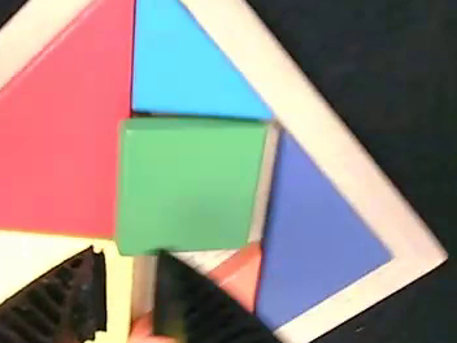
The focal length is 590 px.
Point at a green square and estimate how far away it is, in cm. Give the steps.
Pixel: (190, 183)
Endpoints: (118, 185), (269, 185)
Apparent size = 269 - 118 = 151 px
Actual size: about 4.1 cm
Depth = focal length * actual size / apparent size = 590 * 4.1 / 151 = 16.0 cm
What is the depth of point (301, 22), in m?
0.142
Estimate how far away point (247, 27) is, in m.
0.140
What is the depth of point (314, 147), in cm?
15.3
